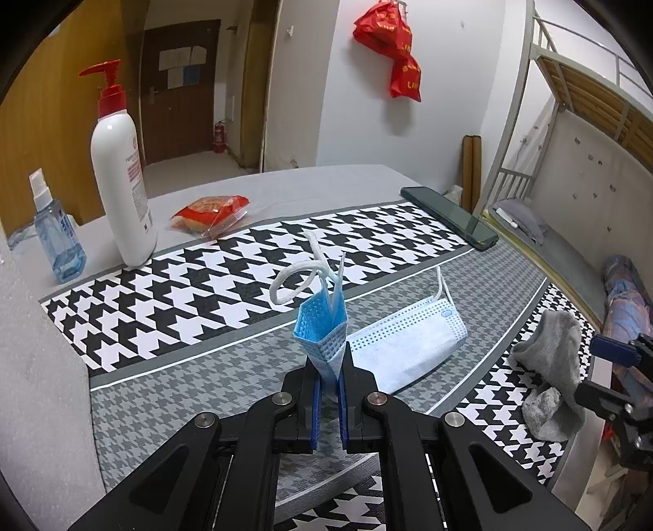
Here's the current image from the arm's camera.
> depth from camera for pixel column 269, row 428
about 7 cm
> depth from camera for pixel column 480, row 108
about 145 cm
> depth from camera for the blue face mask at column 392, row 347
about 15 cm
> depth from camera for the houndstooth table mat at column 204, row 302
about 18 cm
> depth from camera for pixel column 274, row 261
about 22 cm
